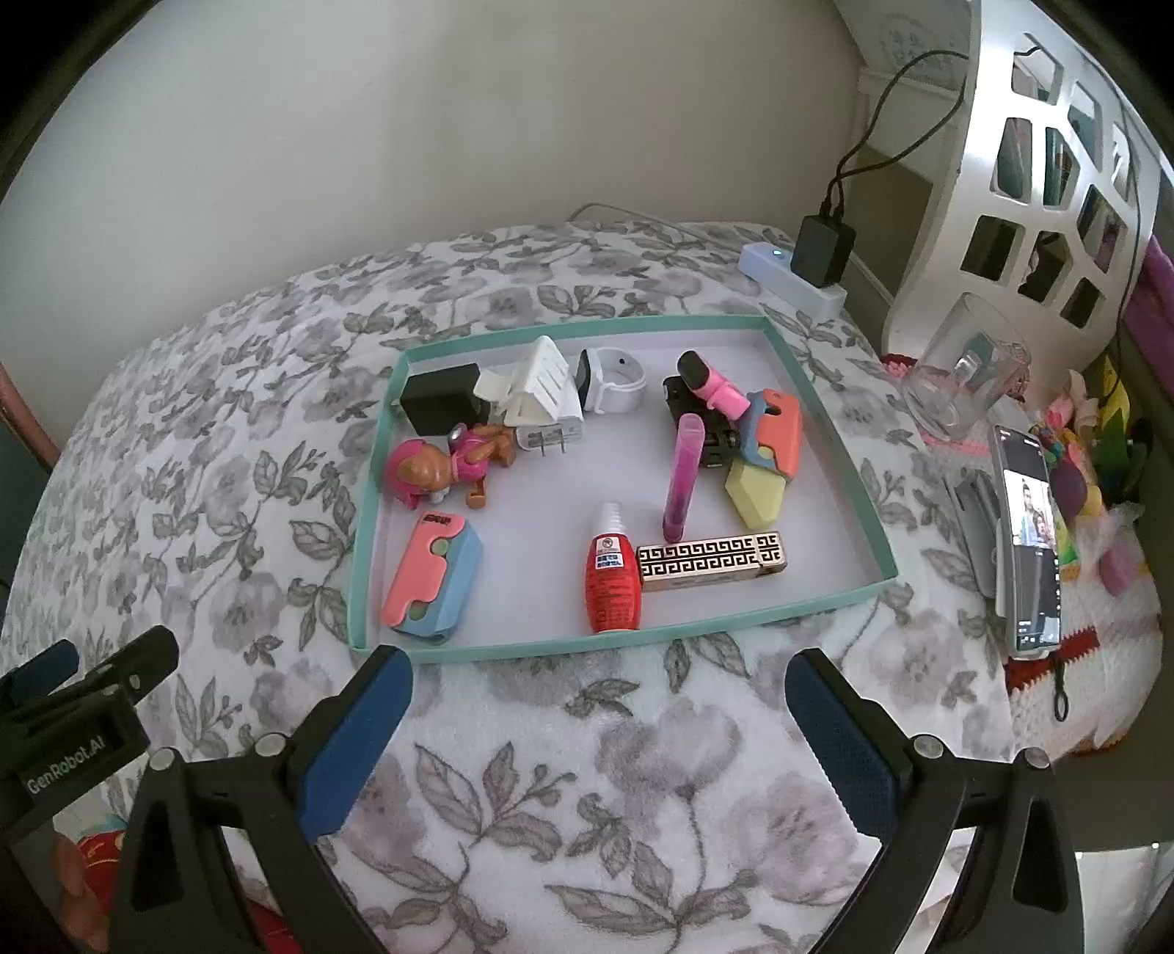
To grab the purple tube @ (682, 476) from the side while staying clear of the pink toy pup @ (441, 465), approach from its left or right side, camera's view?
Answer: right
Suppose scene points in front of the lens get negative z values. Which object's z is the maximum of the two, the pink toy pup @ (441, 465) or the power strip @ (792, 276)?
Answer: the pink toy pup
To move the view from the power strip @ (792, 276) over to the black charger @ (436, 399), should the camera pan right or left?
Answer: left
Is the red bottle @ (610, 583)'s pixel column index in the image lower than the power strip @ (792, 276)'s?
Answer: yes
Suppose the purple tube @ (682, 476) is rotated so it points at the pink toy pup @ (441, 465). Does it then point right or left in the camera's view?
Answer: left
